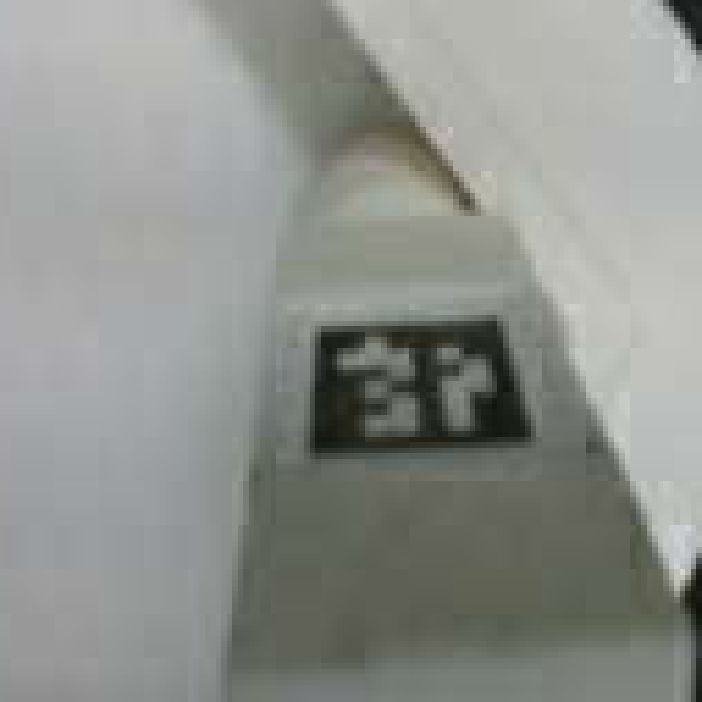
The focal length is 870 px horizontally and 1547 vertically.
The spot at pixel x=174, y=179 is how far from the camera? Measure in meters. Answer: 0.149 m
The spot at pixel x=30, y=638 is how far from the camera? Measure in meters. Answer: 0.162 m
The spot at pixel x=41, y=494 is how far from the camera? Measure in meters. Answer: 0.158 m
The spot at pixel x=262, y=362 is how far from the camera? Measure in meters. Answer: 0.154 m
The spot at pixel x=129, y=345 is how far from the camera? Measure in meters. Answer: 0.153 m
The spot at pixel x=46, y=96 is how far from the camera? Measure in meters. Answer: 0.146 m
